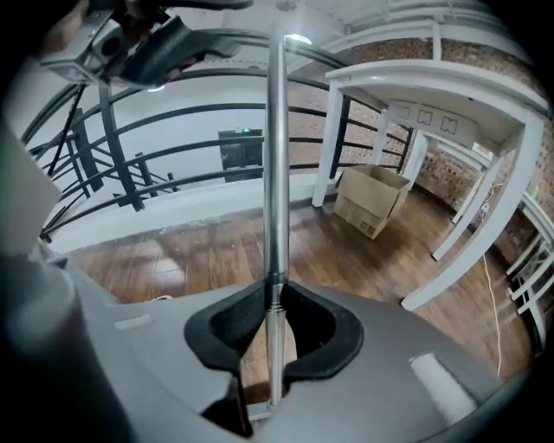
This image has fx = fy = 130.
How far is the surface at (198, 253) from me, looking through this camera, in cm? Approximately 53.6 centimetres
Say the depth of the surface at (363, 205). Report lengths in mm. Approximately 593 millimetres
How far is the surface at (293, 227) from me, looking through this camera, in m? Approximately 0.688 metres
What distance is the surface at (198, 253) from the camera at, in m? Approximately 0.540 metres
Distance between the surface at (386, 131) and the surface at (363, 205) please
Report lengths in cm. Approximately 62.3 centimetres
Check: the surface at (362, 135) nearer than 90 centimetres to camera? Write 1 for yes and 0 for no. 0
